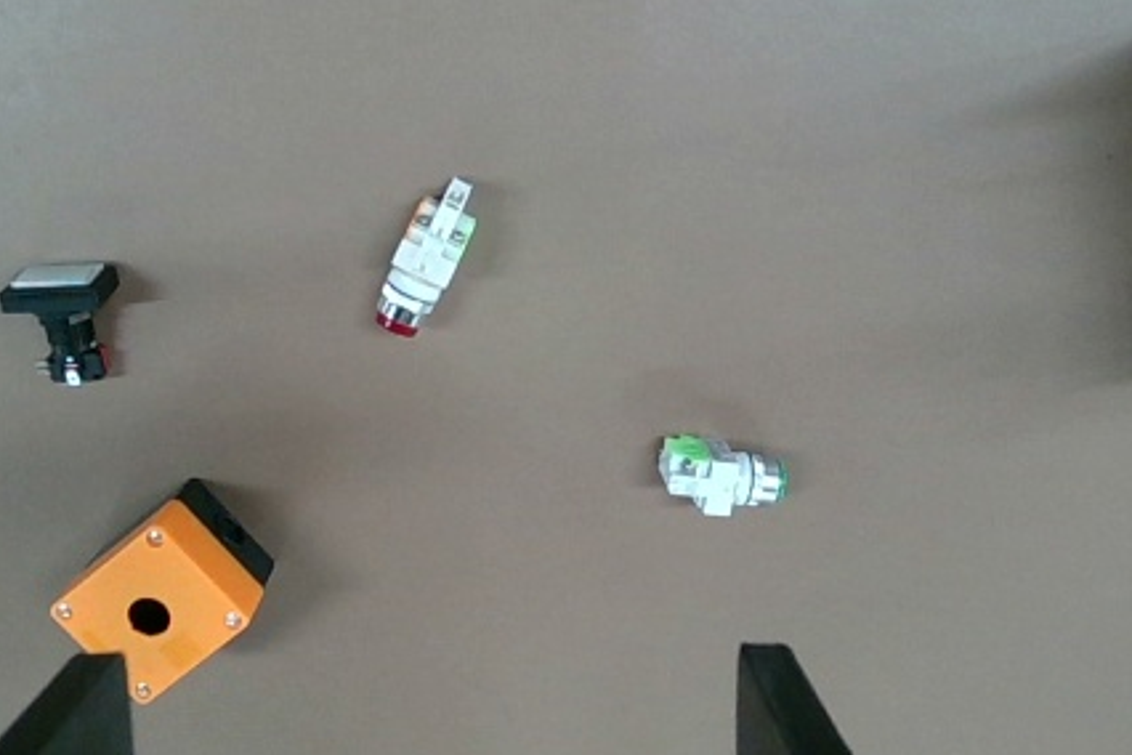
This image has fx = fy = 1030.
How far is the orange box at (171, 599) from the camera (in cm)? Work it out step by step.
Actual size ≈ 7.4 cm
Edges: (119, 540), (216, 650)
Size in pixels = √((216 − 119)² + (650 − 540)²) = 147 px
Distance from the camera = focal length × actual size ÷ size in pixels = 1030 × 7.4 ÷ 147 = 51.9 cm
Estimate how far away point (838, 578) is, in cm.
58.4
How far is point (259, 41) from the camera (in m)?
0.520
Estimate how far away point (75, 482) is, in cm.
57.1
